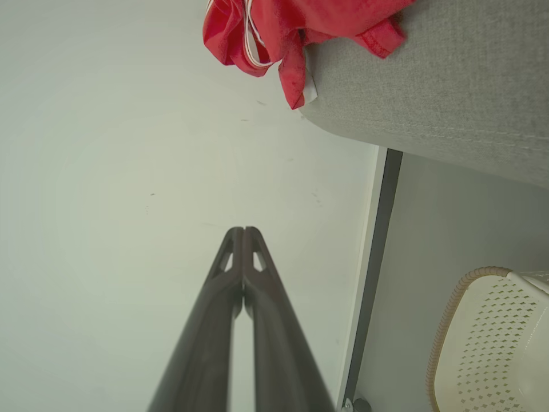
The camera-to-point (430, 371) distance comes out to 17.6 in.
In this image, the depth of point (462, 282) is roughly 15.1 in.
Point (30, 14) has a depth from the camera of 18.0 in.
